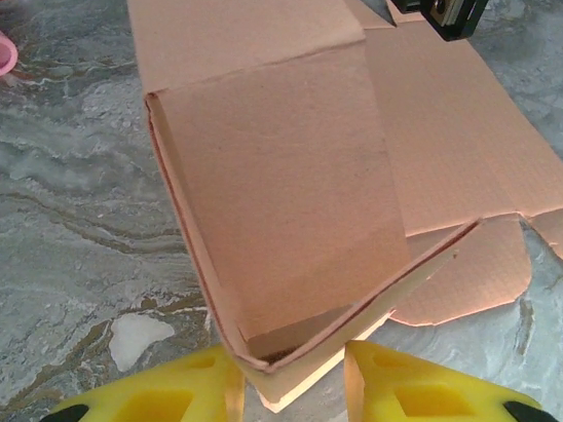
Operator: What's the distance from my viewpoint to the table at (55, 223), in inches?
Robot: Roughly 6.4 in.
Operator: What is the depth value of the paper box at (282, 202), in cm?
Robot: 6.9 cm.
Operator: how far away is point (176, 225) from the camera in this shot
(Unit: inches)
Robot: 6.6 in.
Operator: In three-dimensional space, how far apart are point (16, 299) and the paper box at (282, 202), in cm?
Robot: My estimate is 12.6 cm.
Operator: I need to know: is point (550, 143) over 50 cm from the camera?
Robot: No
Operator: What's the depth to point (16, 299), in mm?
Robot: Point (16, 299) sits about 145 mm away.
